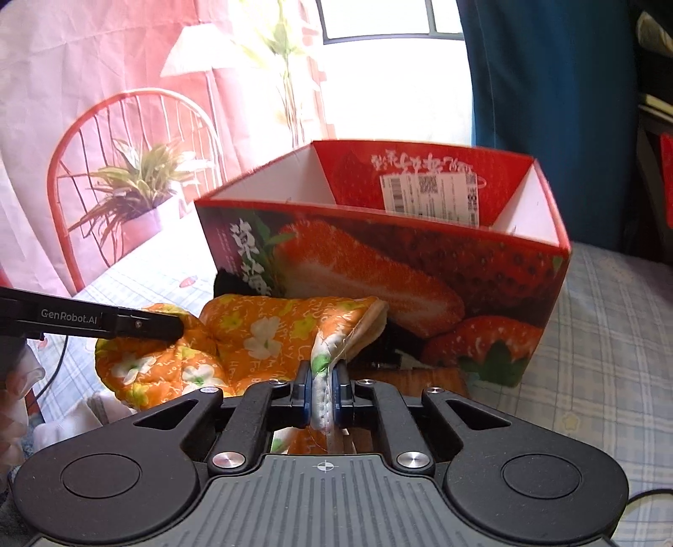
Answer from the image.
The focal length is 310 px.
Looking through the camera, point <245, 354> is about 18.7 cm away.
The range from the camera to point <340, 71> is 161.9 cm.
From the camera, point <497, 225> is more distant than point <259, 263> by 5.5 cm.
